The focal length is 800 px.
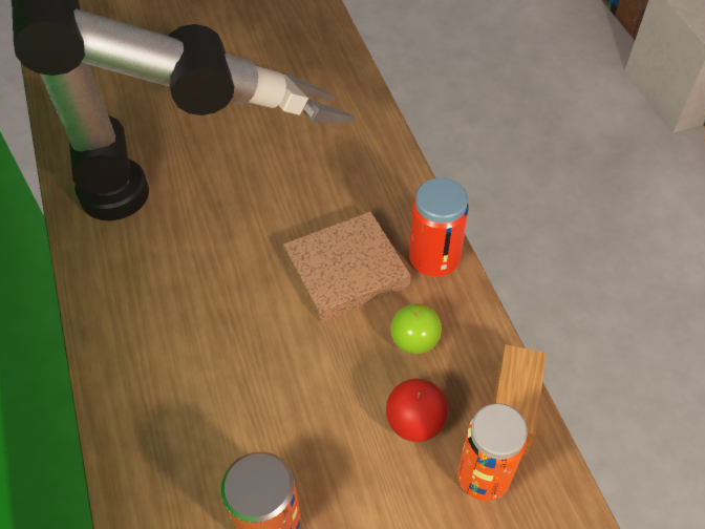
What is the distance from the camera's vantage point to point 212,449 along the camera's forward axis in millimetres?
960

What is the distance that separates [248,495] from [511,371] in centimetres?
33.7

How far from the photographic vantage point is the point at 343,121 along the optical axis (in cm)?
112.5

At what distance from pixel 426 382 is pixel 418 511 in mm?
146

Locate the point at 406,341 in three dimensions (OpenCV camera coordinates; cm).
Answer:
(6.7, 9.5, 99.2)

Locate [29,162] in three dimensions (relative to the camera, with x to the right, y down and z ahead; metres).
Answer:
(-0.865, -0.275, 2.196)

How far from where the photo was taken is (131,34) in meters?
0.946

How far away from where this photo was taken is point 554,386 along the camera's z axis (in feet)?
5.865

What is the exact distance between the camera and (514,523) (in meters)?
0.903

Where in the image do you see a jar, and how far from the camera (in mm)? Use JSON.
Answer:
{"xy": [438, 227], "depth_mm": 1005}

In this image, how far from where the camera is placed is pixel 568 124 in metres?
2.261

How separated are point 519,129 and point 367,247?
1290 millimetres

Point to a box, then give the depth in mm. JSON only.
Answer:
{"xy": [346, 266], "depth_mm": 1079}

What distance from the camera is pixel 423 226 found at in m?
1.015

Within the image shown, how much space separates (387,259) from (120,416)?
0.392 m

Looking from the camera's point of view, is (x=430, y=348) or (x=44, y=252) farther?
(x=44, y=252)

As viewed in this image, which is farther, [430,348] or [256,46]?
[256,46]

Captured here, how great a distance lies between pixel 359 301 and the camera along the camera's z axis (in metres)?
1.062

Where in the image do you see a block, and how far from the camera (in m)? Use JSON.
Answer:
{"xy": [521, 385], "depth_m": 0.932}

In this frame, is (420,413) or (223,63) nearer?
(420,413)
